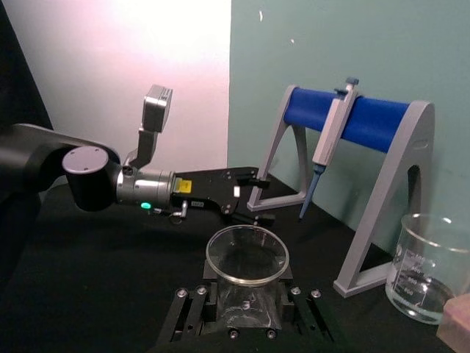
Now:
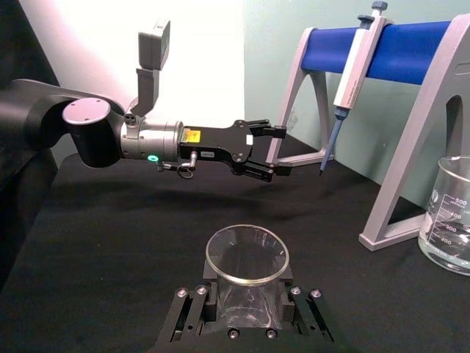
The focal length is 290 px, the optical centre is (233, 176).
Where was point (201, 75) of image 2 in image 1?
[188, 111]
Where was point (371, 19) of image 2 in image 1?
[346, 92]
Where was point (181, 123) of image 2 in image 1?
[174, 173]
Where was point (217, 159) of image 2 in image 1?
[206, 208]
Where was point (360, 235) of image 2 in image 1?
[335, 282]
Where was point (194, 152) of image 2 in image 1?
[185, 202]
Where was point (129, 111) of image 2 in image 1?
[127, 163]
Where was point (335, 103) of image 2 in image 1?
[313, 159]
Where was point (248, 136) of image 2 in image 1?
[235, 188]
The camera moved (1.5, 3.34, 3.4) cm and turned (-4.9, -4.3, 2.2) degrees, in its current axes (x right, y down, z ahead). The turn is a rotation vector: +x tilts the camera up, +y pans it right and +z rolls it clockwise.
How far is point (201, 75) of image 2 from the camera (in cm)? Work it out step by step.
Same point in image 1: (188, 111)
Lens distortion: small
With the camera's turn undone = (188, 111) rotated by (4.9, 4.3, -2.2) degrees = (206, 87)
Parallax in y = 87 - 75 = 12 px
Pixels from centre = 87 - 176 = -89 px
Depth = (focal length * move down - pixels from centre * move ahead) / parallax = (290 * 3.34 - (-89) * 3.4) / 12 = (968.6 - (-302.6)) / 12 = 1271.2 / 12 = 105.9 cm
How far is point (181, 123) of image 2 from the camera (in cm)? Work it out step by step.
Same point in image 1: (174, 173)
Lens distortion: small
With the camera's turn undone = (174, 173) rotated by (4.9, 4.3, -2.2) degrees = (196, 150)
Parallax in y = 150 - 123 = 27 px
Pixels from centre = 150 - 176 = -26 px
Depth = (focal length * move down - pixels from centre * move ahead) / parallax = (290 * 3.34 - (-26) * 3.4) / 27 = (968.6 - (-88.4)) / 27 = 1057 / 27 = 39.1 cm
